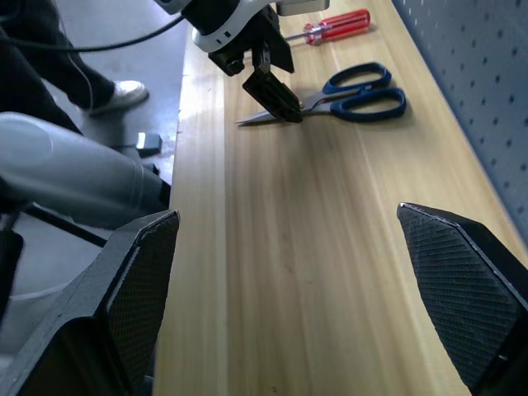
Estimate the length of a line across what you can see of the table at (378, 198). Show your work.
True span ≈ 28.4 cm
Opposite edges: (172, 198), (497, 198)
Span in pixels = 497 - 172 = 325 px
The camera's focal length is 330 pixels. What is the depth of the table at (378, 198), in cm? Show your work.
Depth = focal length · true span / span in pixels = 330 · 28.4 / 325 = 28.8 cm
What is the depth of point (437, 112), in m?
0.32
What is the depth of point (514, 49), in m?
0.26
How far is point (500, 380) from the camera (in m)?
0.06
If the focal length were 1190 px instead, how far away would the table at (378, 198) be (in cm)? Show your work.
Depth = focal length · true span / span in pixels = 1190 · 28.4 / 325 = 104.0 cm
